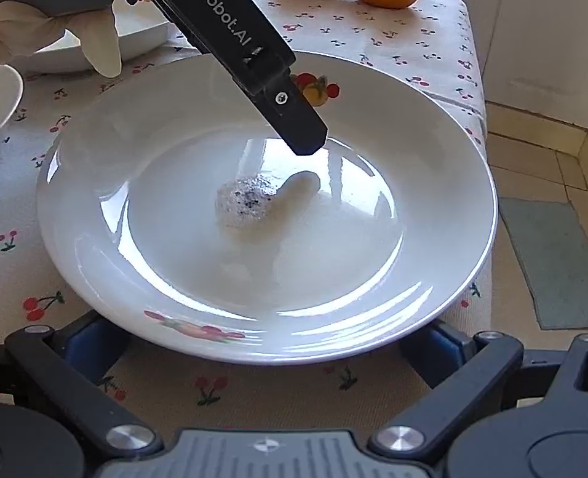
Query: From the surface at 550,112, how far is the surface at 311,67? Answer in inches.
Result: 48.6 inches.
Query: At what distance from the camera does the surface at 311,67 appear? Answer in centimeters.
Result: 20.2 centimeters.
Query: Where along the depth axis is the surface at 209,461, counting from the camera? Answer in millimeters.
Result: 54 millimeters.
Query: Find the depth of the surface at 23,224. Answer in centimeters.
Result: 18.3 centimeters.
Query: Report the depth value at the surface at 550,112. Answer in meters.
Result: 1.149 meters.
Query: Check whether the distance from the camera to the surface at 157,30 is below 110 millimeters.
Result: No.
